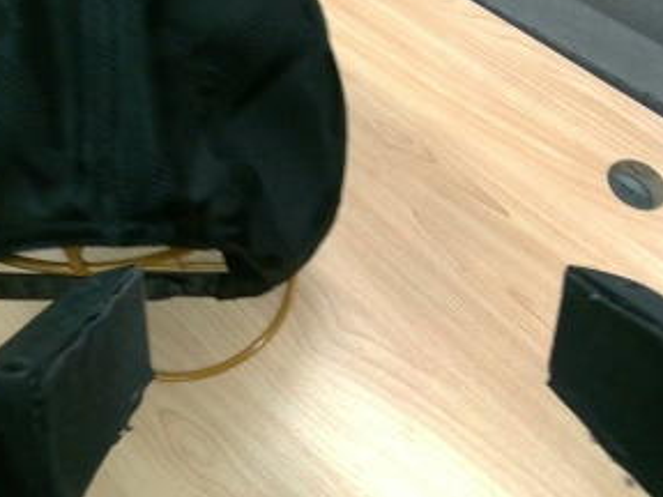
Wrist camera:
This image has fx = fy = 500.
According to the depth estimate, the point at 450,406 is 33 centimetres from the camera.
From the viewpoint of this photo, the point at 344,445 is 31 centimetres away.
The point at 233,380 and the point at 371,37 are 35 centimetres apart.
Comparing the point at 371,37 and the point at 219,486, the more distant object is the point at 371,37.
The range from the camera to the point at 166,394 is 31 centimetres.
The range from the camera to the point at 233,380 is 32 centimetres.
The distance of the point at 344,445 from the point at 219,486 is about 8 centimetres.
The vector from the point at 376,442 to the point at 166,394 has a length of 14 centimetres.
